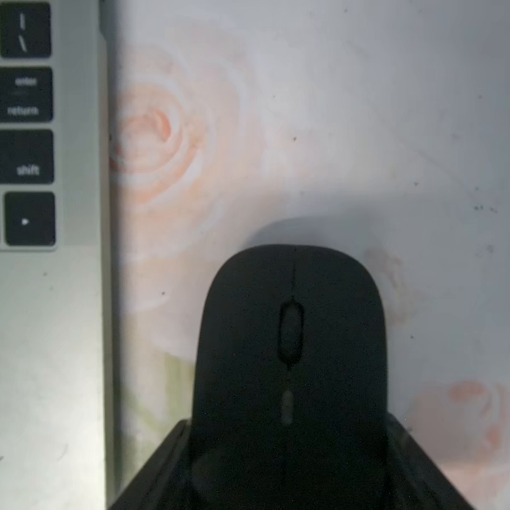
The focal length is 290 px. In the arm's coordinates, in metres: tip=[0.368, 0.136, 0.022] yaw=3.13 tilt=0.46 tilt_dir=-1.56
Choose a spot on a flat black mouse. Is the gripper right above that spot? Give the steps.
Flat black mouse: pixel (290, 330)
Going straight down, the gripper lands at: (278, 413)
Offset right in the picture ≈ 0.004 m
Offset up in the picture ≈ 0.033 m
Picture right, in the arm's axes = (cos(yaw), sin(yaw)) = (cos(3.13), sin(3.13)) = (-1.000, 0.012)
Picture up, in the arm's axes = (-sin(yaw), cos(yaw)) = (-0.012, -1.000)
Move = offset right · picture right + offset up · picture up = 0.004 · (-1.000, 0.012) + 0.033 · (-0.012, -1.000) = (-0.004, -0.033) m
Target = tip + move = (0.368, 0.136) + (-0.004, -0.033) = (0.364, 0.103) m
Distance to move = √((-0.004)² + (-0.033)²) = 0.033 m
Lined up (within 0.02 m)? 0.033 ≥ 0.02, so no
